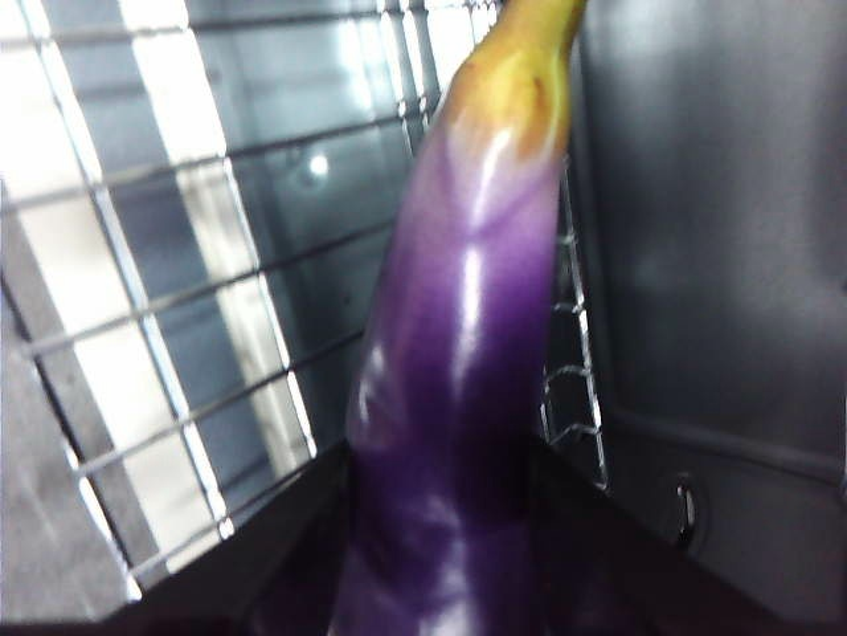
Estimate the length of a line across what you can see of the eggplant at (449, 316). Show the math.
True span ≈ 3.1 cm
Edges: (372, 310), (547, 325)
Apparent span = sqrt((547 - 372)^2 + (325 - 310)^2) = 176 px
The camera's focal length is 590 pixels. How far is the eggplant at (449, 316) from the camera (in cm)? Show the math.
Depth = focal length * true span / apparent span = 590 * 3.1 / 176 = 10.4 cm
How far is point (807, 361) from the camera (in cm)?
23.2
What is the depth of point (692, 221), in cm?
23.4
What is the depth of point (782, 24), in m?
0.20
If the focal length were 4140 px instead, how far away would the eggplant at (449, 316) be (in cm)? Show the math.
Depth = focal length * true span / apparent span = 4140 * 3.1 / 176 = 72.9 cm
